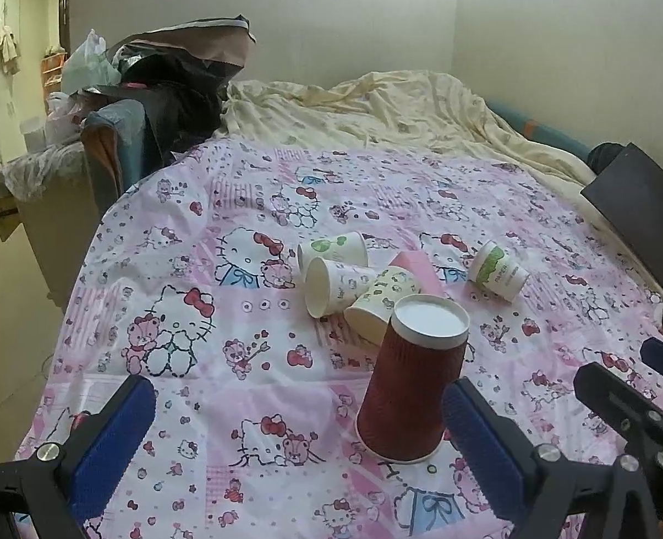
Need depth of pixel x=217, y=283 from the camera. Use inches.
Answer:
Estimated at 16.3 in.
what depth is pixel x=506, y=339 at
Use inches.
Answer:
Around 16.3 in.
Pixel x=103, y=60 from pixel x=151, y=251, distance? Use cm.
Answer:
Around 89.9 cm, point to point.
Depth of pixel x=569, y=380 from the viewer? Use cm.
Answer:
Roughly 34.7 cm from the viewpoint.
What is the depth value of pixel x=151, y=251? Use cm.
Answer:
Estimated at 43.0 cm.
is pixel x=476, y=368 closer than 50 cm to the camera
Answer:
Yes
